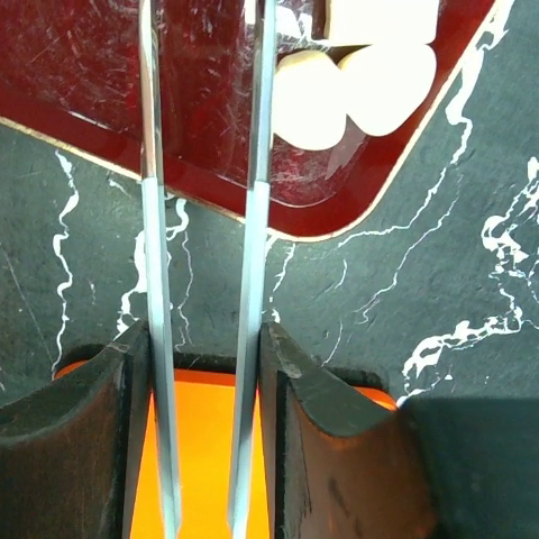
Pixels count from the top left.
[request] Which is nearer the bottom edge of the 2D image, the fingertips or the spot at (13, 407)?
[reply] the spot at (13, 407)
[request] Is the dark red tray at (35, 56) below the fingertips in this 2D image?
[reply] no
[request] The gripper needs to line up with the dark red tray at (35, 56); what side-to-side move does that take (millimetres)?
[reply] 61 mm left
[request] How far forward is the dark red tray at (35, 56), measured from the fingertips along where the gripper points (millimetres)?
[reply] 91 mm
